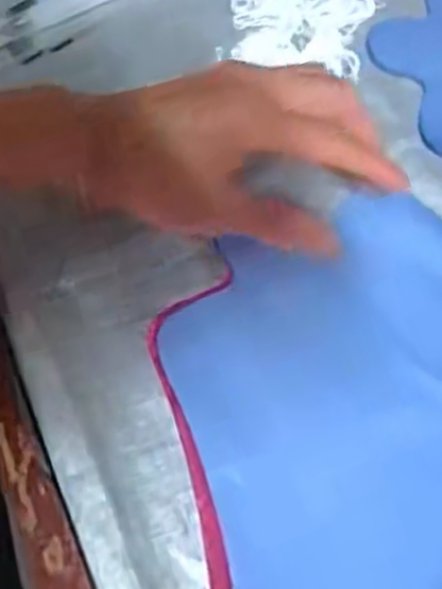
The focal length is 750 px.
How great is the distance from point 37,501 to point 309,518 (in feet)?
0.417

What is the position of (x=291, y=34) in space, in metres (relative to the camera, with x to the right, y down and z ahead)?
(0.045, -0.166, 0.458)

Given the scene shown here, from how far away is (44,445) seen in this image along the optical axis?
35.7cm

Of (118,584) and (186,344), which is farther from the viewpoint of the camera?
(186,344)

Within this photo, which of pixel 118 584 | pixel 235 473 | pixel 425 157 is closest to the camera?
pixel 118 584

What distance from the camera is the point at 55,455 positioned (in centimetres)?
35.6

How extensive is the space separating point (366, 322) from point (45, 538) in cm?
18.8

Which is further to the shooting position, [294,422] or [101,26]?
[101,26]

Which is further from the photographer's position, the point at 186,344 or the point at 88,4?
the point at 88,4

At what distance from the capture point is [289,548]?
0.365 metres

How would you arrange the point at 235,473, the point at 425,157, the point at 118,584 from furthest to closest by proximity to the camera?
the point at 425,157 → the point at 235,473 → the point at 118,584

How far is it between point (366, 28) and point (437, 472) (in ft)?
0.880

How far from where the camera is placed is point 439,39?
461 millimetres

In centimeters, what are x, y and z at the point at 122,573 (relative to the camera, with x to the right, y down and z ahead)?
(-4.2, 11.8, 34.0)

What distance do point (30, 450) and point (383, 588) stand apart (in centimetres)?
17.0

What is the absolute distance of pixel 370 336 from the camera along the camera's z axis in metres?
0.402

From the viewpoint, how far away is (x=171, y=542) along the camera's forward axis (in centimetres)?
35.3

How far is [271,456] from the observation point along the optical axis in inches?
15.11

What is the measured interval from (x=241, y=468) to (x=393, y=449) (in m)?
0.077

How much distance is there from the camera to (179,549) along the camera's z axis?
1.156 feet

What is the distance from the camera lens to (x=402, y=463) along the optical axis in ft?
1.262

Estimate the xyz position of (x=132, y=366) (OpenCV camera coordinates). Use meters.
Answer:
(-0.044, 0.035, 0.379)

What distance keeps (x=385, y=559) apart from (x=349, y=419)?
0.066m
